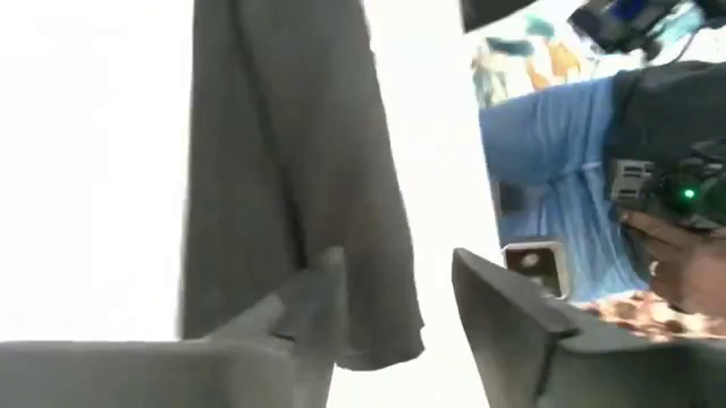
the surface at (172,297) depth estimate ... 0.112 m
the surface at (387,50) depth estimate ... 0.201 m
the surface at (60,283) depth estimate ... 0.090 m
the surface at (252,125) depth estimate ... 0.148 m
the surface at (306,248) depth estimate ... 0.156 m
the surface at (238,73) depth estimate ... 0.146 m
